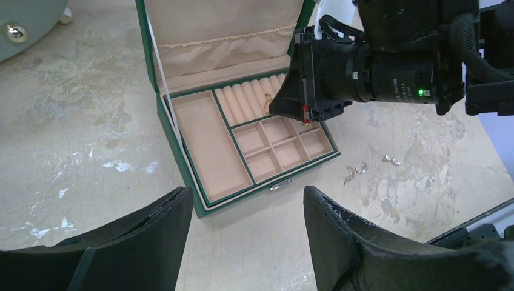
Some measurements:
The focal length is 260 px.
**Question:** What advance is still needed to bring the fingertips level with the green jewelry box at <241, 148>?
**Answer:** 16.9cm

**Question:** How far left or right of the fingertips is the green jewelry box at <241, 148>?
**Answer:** 2.0cm to the left

